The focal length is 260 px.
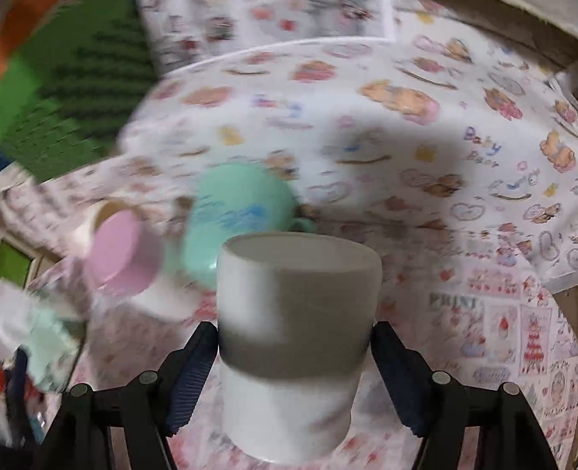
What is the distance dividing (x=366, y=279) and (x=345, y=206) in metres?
0.139

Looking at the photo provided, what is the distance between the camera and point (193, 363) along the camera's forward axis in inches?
3.24

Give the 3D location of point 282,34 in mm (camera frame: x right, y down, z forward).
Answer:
(-6, -154, 157)

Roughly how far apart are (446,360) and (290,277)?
169 mm

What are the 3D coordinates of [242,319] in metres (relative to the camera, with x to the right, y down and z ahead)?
(-0.017, 0.030, 0.090)

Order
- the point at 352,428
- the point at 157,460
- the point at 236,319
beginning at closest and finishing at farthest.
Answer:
1. the point at 157,460
2. the point at 236,319
3. the point at 352,428

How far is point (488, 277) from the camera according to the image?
0.603ft

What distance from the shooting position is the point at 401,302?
193 mm

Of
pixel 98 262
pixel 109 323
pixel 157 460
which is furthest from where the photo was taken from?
pixel 109 323

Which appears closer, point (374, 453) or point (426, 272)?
point (374, 453)

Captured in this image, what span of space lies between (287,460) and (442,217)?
21.9 cm

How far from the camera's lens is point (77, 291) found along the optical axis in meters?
0.258

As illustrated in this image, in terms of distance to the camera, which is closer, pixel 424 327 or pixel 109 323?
pixel 424 327

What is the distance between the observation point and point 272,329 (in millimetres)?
86

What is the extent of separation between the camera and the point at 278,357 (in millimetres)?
88

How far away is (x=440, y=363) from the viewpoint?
0.530 feet

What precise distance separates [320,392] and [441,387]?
0.050 m

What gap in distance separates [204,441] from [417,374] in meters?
0.194

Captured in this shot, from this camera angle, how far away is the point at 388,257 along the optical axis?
214mm

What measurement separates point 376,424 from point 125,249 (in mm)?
209

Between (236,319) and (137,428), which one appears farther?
(236,319)

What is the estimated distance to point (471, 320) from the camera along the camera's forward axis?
0.171 metres

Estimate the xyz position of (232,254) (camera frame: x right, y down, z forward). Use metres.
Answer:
(-0.020, 0.007, 0.091)
